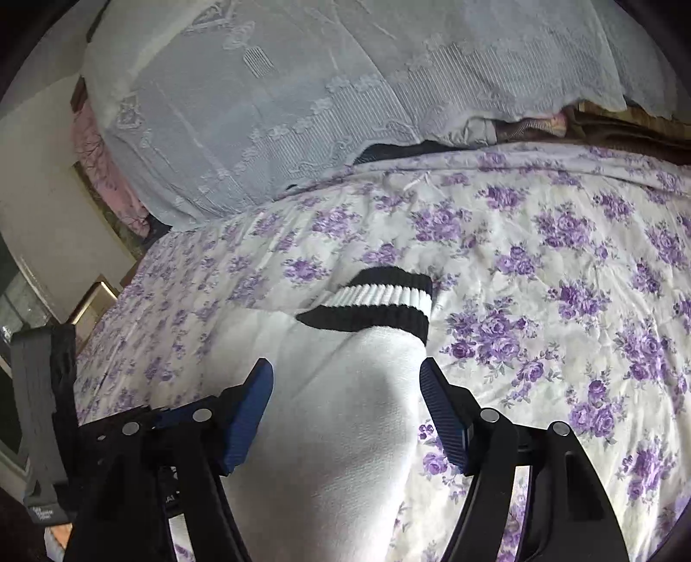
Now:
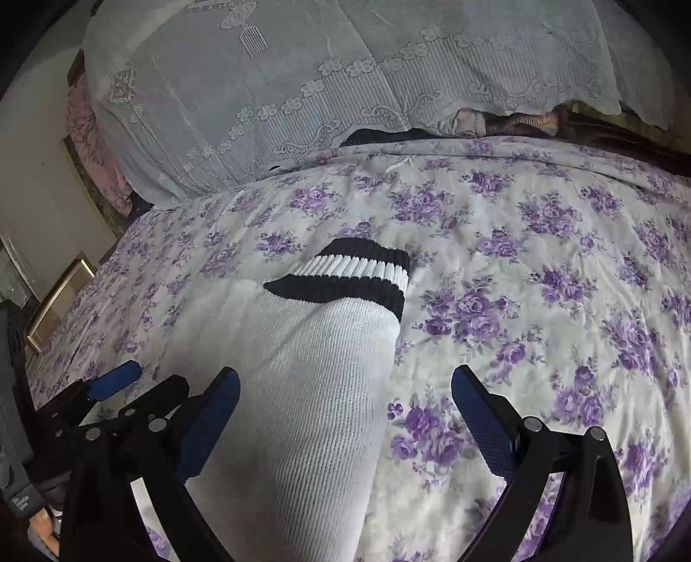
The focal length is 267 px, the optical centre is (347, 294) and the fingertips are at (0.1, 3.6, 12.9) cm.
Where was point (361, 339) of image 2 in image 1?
[391, 366]
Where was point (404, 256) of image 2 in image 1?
[428, 280]
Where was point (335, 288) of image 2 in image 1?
[364, 317]
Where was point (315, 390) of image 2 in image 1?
[350, 415]
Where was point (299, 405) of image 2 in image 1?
[336, 429]
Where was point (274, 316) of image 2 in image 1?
[308, 346]
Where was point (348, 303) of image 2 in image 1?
[378, 331]
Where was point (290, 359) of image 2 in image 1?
[325, 387]
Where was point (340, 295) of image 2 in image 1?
[369, 324]
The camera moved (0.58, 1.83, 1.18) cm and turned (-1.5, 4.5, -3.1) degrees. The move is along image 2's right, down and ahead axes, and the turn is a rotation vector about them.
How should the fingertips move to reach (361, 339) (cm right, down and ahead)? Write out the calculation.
Match in image 1: (391, 366)
Lens distortion: too large to triangulate
Depth by eye: about 14.9 cm
Right of the camera = (x - centre x) * depth / focal length = (361 - 347) * 14.9 / 267 = 0.8 cm
Down from the camera = (y - centre y) * depth / focal length = (339 - 294) * 14.9 / 267 = 2.5 cm
From the fingertips = (right, down, depth) - fingertips = (0.8, 2.5, 14.9) - (0.1, 3.6, 12.9) = (0.7, -1.1, 2.0) cm
If I closed now, would that point be between the fingertips? no
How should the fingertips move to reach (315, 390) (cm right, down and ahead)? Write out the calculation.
Match in image 1: (350, 415)
Lens distortion: too large to triangulate
Depth by eye: about 12.7 cm
Right of the camera: about -1.6 cm
Down from the camera: about 4.8 cm
From the fingertips = (right, down, depth) - fingertips = (-1.6, 4.8, 12.7) - (0.1, 3.6, 12.9) = (-1.7, 1.2, -0.2) cm
If I closed now, would that point be between the fingertips? maybe
